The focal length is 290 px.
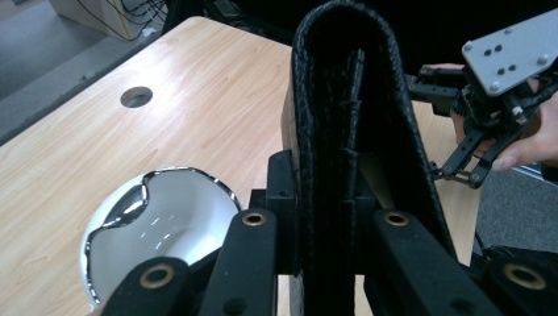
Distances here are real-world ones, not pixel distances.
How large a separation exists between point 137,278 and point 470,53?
27.3 cm

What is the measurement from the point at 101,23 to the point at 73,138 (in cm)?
135.4

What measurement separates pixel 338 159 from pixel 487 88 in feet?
0.684

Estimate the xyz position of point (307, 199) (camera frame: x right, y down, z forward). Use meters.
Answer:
(0.008, 0.011, 0.077)

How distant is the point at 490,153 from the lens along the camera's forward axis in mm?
247

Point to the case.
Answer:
(342,99)

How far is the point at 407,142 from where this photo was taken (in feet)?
0.278

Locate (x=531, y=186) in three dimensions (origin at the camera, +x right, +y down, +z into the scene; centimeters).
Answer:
(96.8, 10.8, 108.9)

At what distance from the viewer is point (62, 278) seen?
0.967 feet

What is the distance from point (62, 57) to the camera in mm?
1347

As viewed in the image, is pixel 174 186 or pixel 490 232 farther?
pixel 490 232

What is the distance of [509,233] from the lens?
0.980 metres

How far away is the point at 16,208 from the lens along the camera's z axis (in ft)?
1.110

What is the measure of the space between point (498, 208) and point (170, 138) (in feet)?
3.814

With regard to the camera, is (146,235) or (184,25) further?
(184,25)

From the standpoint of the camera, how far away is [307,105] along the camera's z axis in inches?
3.18

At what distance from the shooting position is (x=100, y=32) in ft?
4.840

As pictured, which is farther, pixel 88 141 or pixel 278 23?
pixel 278 23

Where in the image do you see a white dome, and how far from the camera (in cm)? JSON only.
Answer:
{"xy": [158, 224], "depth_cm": 29.2}
